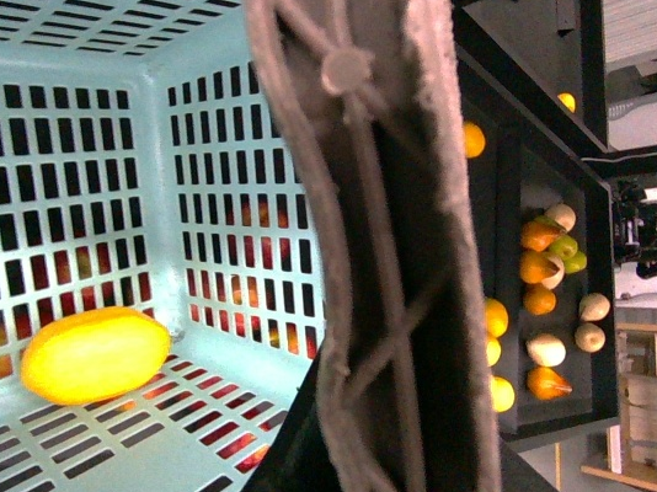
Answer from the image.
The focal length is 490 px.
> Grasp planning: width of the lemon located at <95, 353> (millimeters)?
53
